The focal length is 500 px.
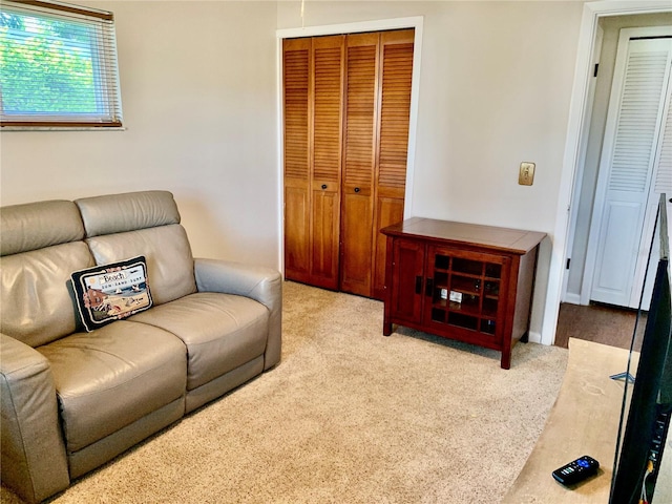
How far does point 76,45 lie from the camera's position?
266 centimetres

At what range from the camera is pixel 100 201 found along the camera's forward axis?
260cm

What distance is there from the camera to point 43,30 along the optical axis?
252 centimetres

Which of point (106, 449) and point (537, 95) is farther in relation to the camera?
point (537, 95)

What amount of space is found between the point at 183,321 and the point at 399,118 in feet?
7.00

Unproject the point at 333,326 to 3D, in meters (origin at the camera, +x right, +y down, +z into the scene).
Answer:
(-0.02, 0.52, 3.46)

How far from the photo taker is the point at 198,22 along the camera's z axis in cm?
330

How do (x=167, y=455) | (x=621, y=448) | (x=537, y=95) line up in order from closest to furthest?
1. (x=621, y=448)
2. (x=167, y=455)
3. (x=537, y=95)

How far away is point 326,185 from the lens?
13.1 feet

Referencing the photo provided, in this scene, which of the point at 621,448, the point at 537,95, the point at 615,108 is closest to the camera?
the point at 621,448

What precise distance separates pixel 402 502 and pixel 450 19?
9.30ft

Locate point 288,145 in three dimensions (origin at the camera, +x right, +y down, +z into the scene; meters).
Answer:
(-0.40, -0.89, 4.14)

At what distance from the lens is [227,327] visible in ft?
7.88

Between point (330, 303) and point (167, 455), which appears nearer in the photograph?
point (167, 455)

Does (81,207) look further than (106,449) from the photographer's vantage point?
Yes

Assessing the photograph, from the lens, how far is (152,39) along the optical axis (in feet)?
9.93

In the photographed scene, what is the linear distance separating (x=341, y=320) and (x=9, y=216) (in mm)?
2118

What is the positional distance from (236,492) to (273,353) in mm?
966

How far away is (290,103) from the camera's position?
159 inches

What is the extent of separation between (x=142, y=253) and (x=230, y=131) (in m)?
1.40

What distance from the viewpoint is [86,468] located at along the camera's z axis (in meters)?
1.92

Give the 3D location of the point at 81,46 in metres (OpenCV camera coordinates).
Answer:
(-1.38, -1.11, 2.68)

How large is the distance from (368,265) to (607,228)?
1.88m
